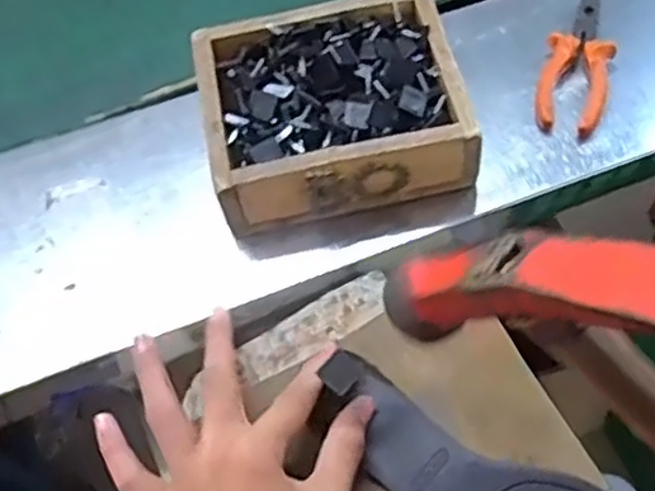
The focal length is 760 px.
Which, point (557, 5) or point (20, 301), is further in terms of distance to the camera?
point (557, 5)

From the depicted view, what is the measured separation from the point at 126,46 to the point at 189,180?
18.6 cm

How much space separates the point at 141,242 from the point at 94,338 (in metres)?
0.075

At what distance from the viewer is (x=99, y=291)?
1.748 feet

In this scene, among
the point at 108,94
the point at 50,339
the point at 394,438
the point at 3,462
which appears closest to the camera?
the point at 394,438

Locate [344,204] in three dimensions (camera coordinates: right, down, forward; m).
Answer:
(0.013, -0.029, 0.534)

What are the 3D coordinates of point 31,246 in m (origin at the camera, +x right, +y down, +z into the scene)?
(-0.209, 0.000, 0.552)

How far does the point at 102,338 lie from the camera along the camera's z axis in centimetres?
51.8

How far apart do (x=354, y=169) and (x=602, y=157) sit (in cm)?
19.3

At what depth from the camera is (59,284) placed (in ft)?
1.751

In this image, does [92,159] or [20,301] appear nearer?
[20,301]

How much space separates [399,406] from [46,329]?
0.815ft

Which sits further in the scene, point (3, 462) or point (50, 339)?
point (3, 462)

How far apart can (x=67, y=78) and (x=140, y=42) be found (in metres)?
0.070

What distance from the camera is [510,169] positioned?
557 millimetres

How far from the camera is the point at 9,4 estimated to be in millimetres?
733

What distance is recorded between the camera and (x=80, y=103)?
2.162ft

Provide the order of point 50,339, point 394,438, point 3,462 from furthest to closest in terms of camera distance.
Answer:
point 3,462 > point 50,339 > point 394,438

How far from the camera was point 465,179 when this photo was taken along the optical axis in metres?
0.529

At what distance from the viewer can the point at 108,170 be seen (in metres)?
0.578

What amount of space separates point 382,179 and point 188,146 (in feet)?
0.541

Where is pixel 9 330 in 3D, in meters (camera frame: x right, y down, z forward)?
(-0.210, 0.056, 0.519)

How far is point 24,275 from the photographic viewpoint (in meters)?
0.540
